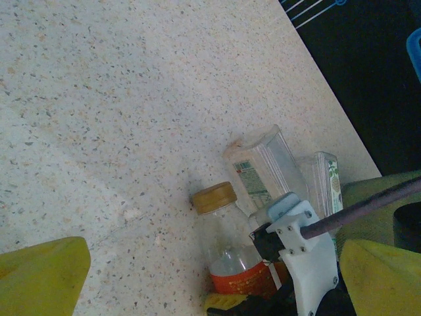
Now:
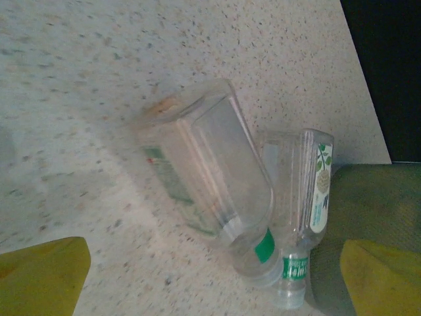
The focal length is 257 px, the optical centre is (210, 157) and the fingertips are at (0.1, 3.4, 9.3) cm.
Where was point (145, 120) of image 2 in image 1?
[231, 150]
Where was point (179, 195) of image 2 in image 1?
[256, 190]
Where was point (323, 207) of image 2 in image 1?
[339, 201]
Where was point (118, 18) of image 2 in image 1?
[212, 99]
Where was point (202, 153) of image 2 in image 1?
[271, 161]
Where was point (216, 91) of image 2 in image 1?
[272, 131]
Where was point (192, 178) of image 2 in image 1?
[266, 176]
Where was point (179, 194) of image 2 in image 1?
[256, 189]
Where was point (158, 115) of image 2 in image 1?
[237, 147]
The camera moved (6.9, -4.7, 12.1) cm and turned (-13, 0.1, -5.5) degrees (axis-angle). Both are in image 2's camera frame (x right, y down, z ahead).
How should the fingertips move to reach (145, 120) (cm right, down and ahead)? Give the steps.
In image 1: (231, 150)
Lens distortion: small
Corrected for the turn = (231, 150) rotated by (13, -0.1, 5.5) degrees = (235, 92)
Parallax in x = 235 − 145 = 90 px
Pixels from centre = 235 − 210 = 25 px
Depth = (focal length × move right − pixels from centre × move ahead) / parallax = (257 × 6.9 − 25 × 12.1) / 90 = (1773.3 − 302.5) / 90 = 1470.8 / 90 = 16.3 cm
Right of the camera = (x − centre x) × depth / focal length = (145 − 210) × 16.3 / 257 = -4.1 cm
Down from the camera = (y − centre y) × depth / focal length = (120 − 157) × 16.3 / 257 = -2.3 cm
From the fingertips = (right, down, depth) − fingertips = (-4.1, -2.3, 16.3) − (0.1, 3.4, 9.3) = (-4.2, -5.7, 7.0) cm
Would closing now pinch that exact spot? no
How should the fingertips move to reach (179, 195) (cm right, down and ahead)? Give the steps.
In image 1: (256, 190)
Lens distortion: small
Corrected for the turn = (256, 190) rotated by (13, -0.1, 5.5) degrees = (255, 136)
Parallax in x = 255 − 179 = 76 px
Pixels from centre = 255 − 210 = 45 px
Depth = (focal length × move right − pixels from centre × move ahead) / parallax = (257 × 6.9 − 45 × 12.1) / 76 = (1773.3 − 544.5) / 76 = 1228.8 / 76 = 16.2 cm
Right of the camera = (x − centre x) × depth / focal length = (179 − 210) × 16.2 / 257 = -2.0 cm
Down from the camera = (y − centre y) × depth / focal length = (195 − 157) × 16.2 / 257 = 2.4 cm
From the fingertips = (right, down, depth) − fingertips = (-2.0, 2.4, 16.2) − (0.1, 3.4, 9.3) = (-2.1, -1.0, 6.9) cm
Would closing now pinch that exact spot? no
